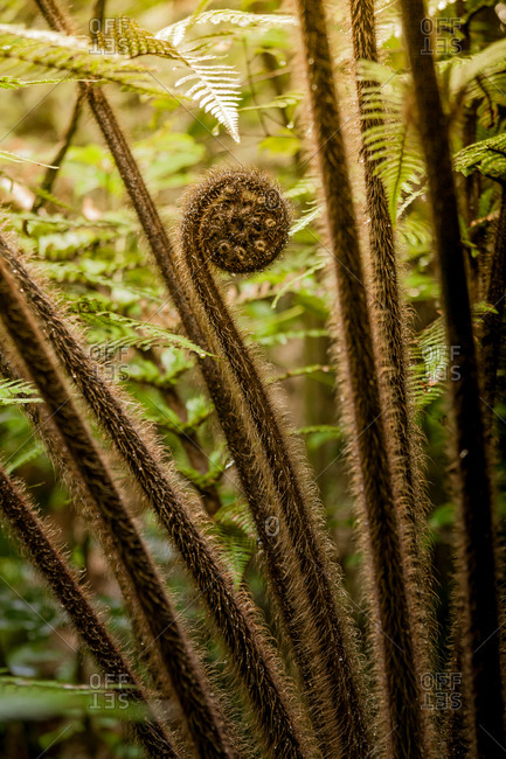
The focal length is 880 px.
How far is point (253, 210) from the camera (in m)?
0.538
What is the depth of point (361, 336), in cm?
45.1
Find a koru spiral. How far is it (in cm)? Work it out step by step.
Location: (236, 221)
Opposite edges: (184, 206), (288, 234)
Size in the image = sqrt((288 - 184)^2 + (234 - 206)^2) = 108 px
Actual size: about 6.6 cm
Distance = focal length * actual size / size in the image = 880 * 6.6 / 108 = 53.8 cm
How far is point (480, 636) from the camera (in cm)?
45.5
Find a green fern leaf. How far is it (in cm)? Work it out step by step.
Location: (201, 75)
Opposite edges: (116, 22), (236, 106)
Size in the image = sqrt((236 - 116)^2 + (106 - 22)^2) = 146 px
Actual size: about 9.1 cm
Distance = focal length * actual size / size in the image = 880 * 9.1 / 146 = 54.8 cm
